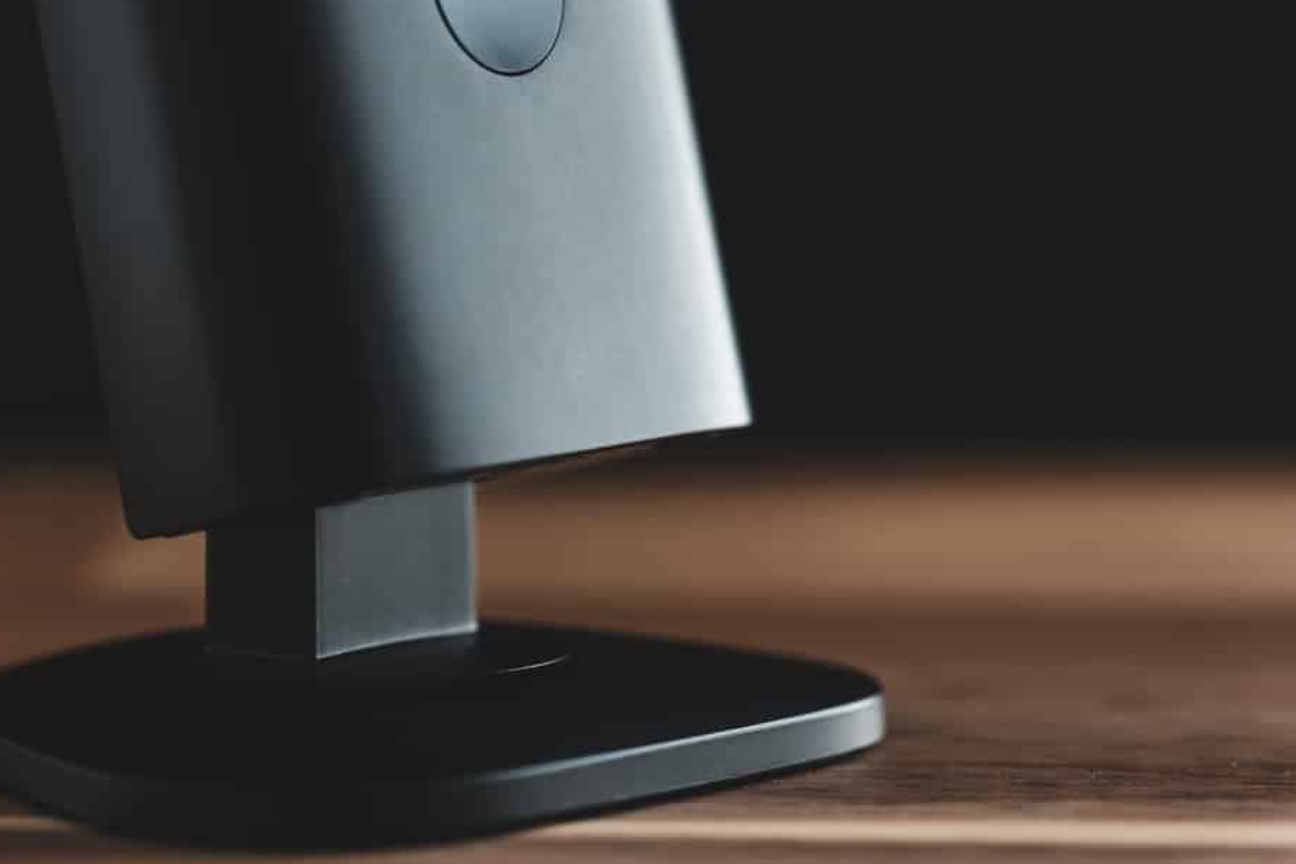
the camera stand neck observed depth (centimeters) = 34.5
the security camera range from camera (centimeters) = 33.0
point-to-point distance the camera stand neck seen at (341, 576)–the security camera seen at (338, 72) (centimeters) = 4.1
